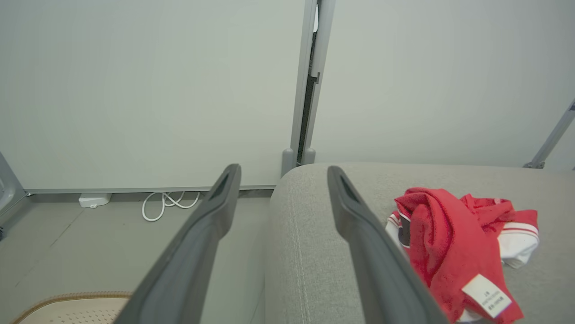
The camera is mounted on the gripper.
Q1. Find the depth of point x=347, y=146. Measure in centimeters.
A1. 80 centimeters

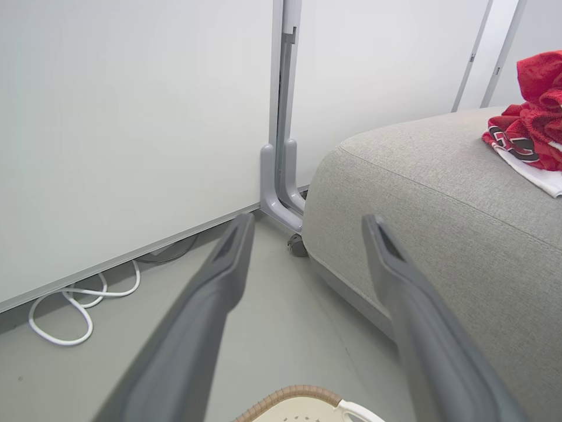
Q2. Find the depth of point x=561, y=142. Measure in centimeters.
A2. 31 centimeters

